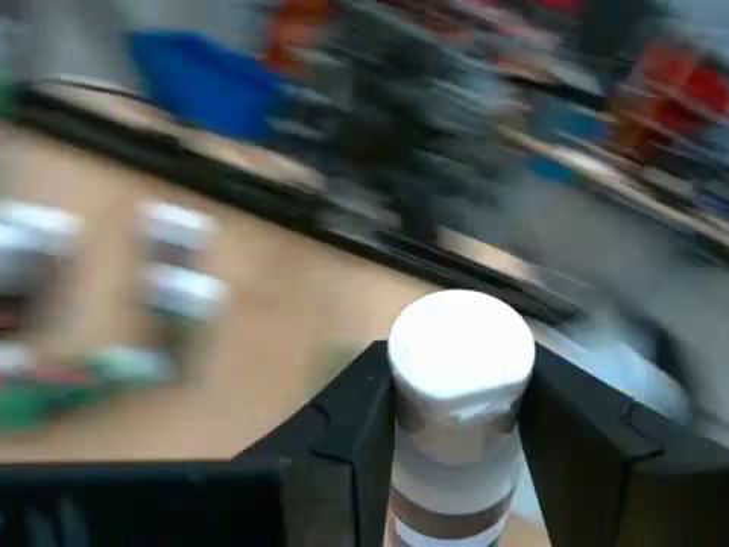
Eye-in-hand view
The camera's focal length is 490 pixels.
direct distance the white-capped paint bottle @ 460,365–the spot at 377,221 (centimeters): 58.9
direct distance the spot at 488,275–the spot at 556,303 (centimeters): 11.3
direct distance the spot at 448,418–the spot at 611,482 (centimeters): 2.8
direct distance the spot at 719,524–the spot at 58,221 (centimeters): 38.6
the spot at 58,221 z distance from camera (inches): 13.5
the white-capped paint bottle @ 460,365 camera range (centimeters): 8.3
